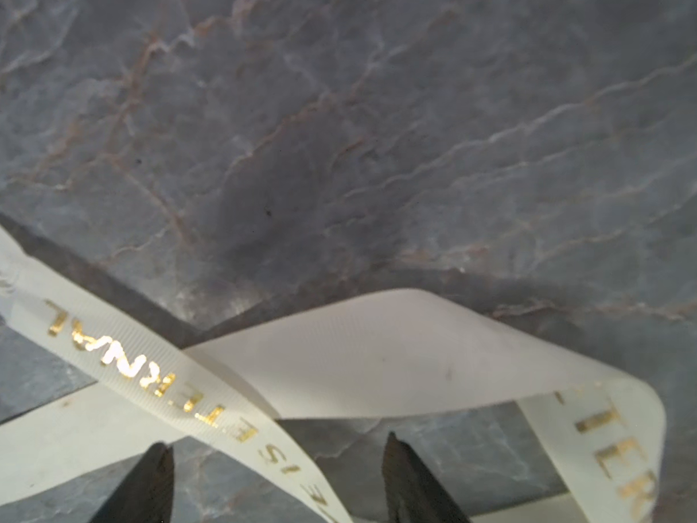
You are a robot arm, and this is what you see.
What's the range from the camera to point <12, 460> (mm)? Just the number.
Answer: 102
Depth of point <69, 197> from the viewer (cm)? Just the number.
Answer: 7.3
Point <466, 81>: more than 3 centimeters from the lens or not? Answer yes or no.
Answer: yes
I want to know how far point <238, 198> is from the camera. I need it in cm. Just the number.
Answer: 7.9
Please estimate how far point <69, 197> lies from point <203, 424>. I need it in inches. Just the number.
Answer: 2.5
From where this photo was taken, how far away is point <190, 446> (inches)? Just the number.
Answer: 4.2
